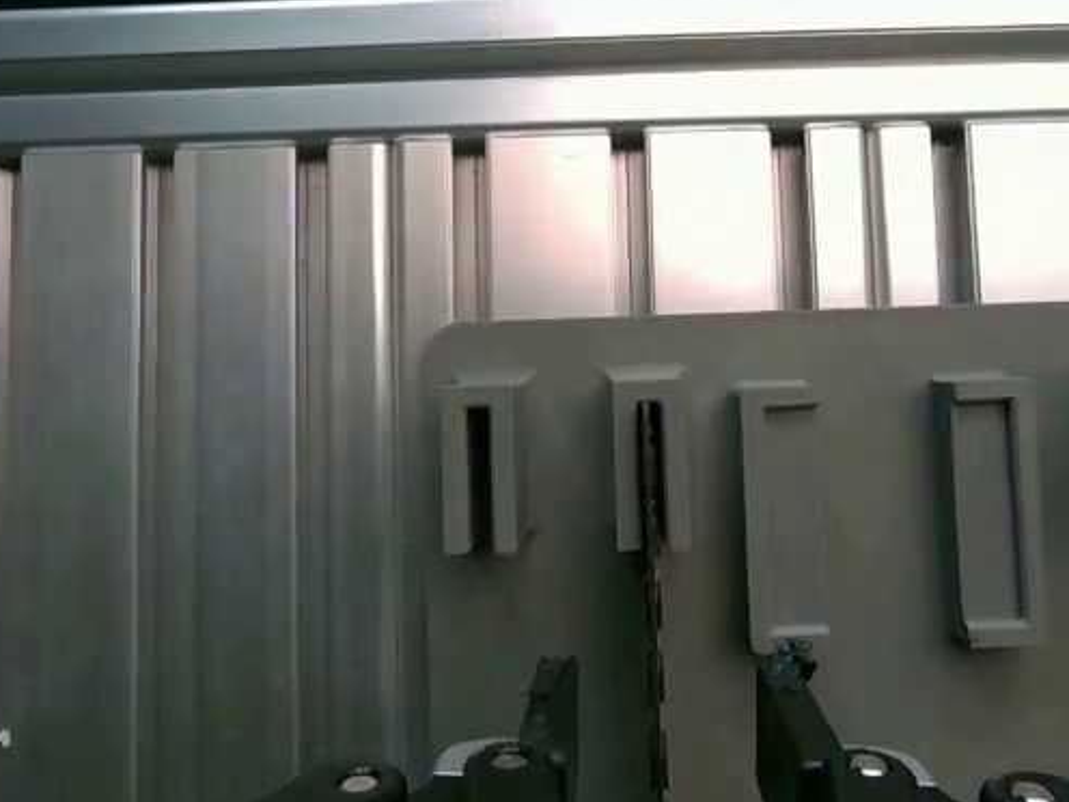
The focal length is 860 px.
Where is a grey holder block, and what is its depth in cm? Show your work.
Pixel: (983, 412)
Edges: (983, 373), (995, 645)
Size in the image = sqrt((995 - 983)^2 + (645 - 373)^2) = 272 px
Physical size ≈ 6.0 cm
Distance = focal length * physical size / size in the image = 860 * 6.0 / 272 = 19.0 cm
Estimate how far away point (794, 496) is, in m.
0.192
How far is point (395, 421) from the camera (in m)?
0.209
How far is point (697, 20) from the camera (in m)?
0.213
